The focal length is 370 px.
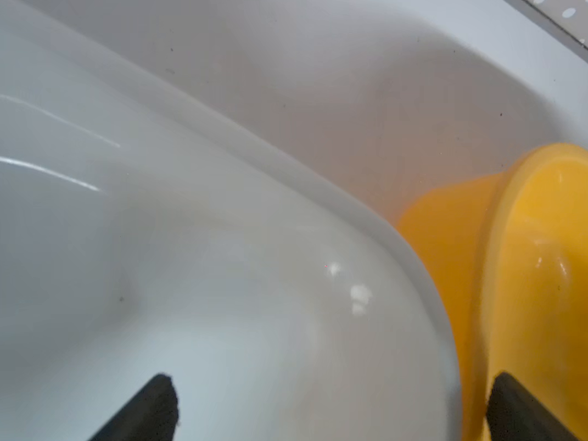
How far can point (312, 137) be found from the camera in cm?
14.9

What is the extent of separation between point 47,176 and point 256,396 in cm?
9.2

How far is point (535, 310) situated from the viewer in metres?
0.190

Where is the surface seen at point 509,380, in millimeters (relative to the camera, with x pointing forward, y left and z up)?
(89, -52, -36)

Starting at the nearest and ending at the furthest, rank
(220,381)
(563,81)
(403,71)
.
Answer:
(220,381), (403,71), (563,81)

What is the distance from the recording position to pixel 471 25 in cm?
19.2

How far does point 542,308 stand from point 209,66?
19.9 centimetres

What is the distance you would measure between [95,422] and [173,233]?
53mm

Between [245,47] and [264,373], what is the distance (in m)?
0.111

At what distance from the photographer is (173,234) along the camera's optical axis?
0.409ft

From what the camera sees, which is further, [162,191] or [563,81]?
[563,81]

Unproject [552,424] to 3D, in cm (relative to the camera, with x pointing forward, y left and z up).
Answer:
(7.4, -5.2, -3.8)

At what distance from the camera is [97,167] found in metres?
0.116

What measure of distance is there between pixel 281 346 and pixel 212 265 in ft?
0.123

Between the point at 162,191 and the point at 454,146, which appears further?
the point at 454,146

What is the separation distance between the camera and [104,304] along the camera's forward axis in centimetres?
11.8

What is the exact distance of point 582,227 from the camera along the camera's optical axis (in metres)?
0.172

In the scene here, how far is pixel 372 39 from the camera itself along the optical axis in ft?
0.537

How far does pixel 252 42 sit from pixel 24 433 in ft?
0.430

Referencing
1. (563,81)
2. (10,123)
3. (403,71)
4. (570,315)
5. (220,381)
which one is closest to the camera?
(10,123)

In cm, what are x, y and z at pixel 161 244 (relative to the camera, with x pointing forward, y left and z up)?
(12.4, 4.1, -0.6)

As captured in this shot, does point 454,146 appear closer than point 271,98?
No

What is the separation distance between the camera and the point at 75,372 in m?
0.116
